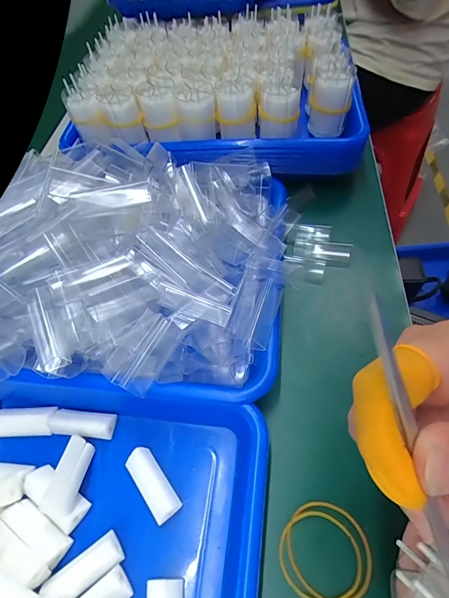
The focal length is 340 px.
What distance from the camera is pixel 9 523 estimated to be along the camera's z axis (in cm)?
21.2

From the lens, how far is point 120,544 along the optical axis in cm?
21.2

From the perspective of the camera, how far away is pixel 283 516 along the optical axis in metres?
0.22

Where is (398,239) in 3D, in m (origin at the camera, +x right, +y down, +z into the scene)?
(0.699, -0.237, 1.378)

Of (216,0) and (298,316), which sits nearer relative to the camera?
(298,316)

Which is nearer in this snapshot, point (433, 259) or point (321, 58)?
point (321, 58)

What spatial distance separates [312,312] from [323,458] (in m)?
0.12

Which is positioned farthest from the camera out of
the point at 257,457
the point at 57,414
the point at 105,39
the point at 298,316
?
the point at 105,39

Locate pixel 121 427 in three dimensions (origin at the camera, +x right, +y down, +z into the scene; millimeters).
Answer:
(-77, 96, 257)

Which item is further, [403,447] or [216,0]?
[216,0]

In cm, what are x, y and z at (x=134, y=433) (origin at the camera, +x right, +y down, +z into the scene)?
(-6.6, 10.0, 25.5)

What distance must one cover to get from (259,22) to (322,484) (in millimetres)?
532

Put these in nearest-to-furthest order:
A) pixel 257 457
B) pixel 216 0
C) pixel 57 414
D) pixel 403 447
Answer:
pixel 403 447 < pixel 257 457 < pixel 57 414 < pixel 216 0

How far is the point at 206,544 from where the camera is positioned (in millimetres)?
211

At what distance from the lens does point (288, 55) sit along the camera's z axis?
387mm

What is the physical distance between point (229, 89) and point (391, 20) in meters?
0.86

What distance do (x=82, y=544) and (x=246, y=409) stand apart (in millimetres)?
134

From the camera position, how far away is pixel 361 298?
0.31m

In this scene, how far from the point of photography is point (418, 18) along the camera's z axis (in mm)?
820

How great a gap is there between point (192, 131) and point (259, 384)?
11.10 inches

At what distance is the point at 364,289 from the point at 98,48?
16.67 inches

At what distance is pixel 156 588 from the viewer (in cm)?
19.7

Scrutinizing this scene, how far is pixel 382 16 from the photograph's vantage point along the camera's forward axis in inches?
34.95
